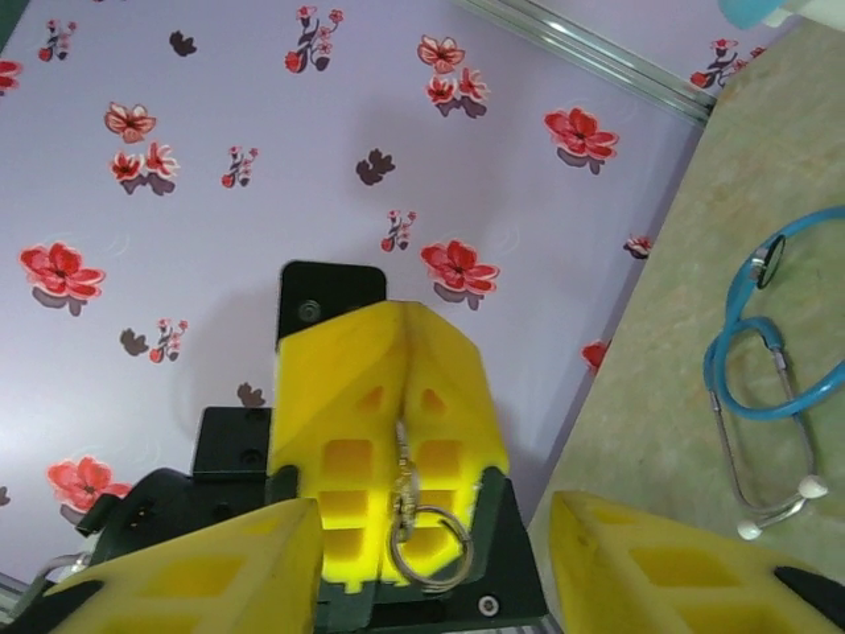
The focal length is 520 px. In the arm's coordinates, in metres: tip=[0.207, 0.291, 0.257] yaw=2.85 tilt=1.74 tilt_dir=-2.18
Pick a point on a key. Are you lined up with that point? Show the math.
Key: pixel (403, 492)
Going straight down, the gripper lands: right of the image
Gap right in the image ≈ -0.004 m
Gap up in the image ≈ 0.013 m
Image right, in the arm's axes = (cos(yaw), sin(yaw)) = (cos(2.85), sin(2.85)) = (-0.958, 0.287)
Image up, in the arm's axes = (-sin(yaw), cos(yaw)) = (-0.287, -0.958)
Move = gap right × image right + gap up × image up = -0.004 × (-0.958, 0.287) + 0.013 × (-0.287, -0.958) = (0.000, -0.014) m
Target = tip + move = (0.207, 0.291) + (0.000, -0.014) = (0.207, 0.277) m
Length of the move = √(0.000² + (-0.014)²) = 0.014 m
Lined up (within 0.02 m)? 0.014 < 0.02, so yes
